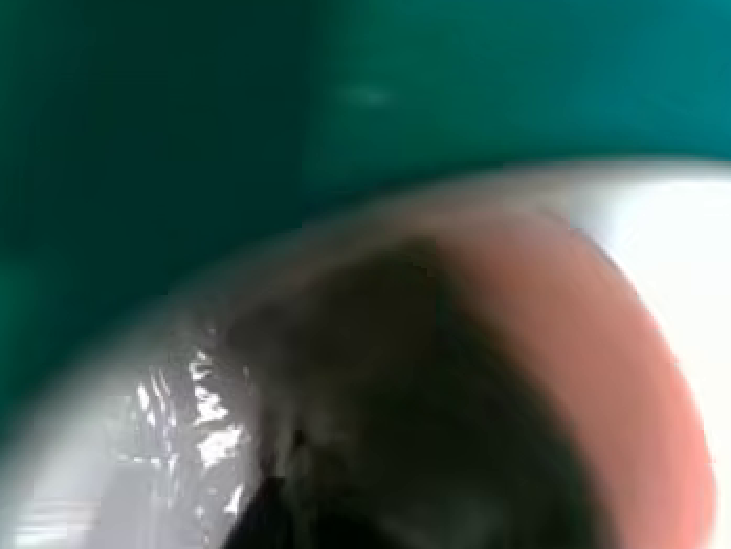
The Euclidean distance from the spot at x=288, y=214 to the sponge at x=551, y=397 measures 5 cm.
In camera coordinates, the spot at x=288, y=214 has a depth of 9 cm.
Measured point to point, the spot at x=325, y=401 and the spot at x=338, y=162 are 4 cm apart.
From the camera's viewpoint, the farther of the spot at x=86, y=11 and the spot at x=325, y=401 is the spot at x=325, y=401.
The spot at x=120, y=300 and the spot at x=86, y=11 are 4 cm apart.
The sponge at x=551, y=397 has a depth from the camera of 11 cm.
The camera depth at the spot at x=338, y=162 is 9 cm.
